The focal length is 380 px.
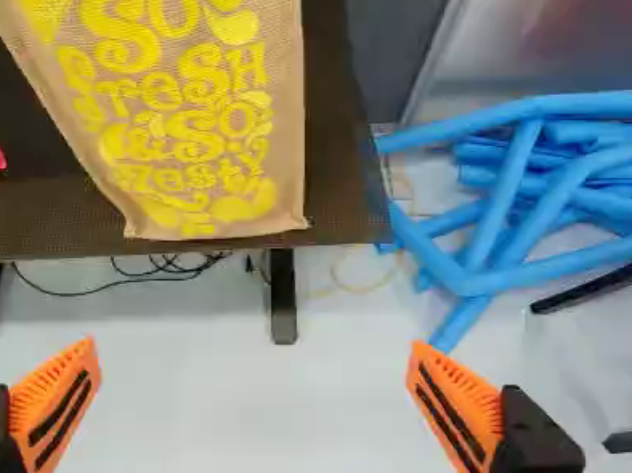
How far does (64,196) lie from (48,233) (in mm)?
53

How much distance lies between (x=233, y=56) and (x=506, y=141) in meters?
1.117

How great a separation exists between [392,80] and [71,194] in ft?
2.920

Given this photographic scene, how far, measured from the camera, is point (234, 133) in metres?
0.332

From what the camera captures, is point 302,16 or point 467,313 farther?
point 467,313

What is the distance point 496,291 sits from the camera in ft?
3.247

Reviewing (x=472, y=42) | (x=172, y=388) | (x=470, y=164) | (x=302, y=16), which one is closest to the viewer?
(x=302, y=16)

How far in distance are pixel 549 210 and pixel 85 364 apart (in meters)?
1.175

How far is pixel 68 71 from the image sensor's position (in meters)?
0.256

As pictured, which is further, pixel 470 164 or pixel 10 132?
pixel 470 164

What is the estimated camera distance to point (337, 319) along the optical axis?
107.2cm

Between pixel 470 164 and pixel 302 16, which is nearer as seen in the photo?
pixel 302 16

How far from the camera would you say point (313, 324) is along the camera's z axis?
106.1 centimetres

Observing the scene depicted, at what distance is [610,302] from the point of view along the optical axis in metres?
1.185

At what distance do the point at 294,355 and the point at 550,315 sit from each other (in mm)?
712

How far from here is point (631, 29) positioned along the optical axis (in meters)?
1.089

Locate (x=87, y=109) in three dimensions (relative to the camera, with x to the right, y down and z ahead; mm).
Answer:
(-176, -98, 280)

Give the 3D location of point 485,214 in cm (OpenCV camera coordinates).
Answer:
(43.3, -5.3, 109.9)

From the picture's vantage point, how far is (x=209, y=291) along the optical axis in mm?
1072

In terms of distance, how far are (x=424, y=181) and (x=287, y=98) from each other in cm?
102.5

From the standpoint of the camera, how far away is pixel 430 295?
3.719 ft

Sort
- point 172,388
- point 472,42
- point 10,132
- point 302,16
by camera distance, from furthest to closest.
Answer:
point 472,42 > point 172,388 > point 302,16 > point 10,132

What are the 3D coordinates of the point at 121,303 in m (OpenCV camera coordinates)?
(-0.562, 0.194, 1.025)
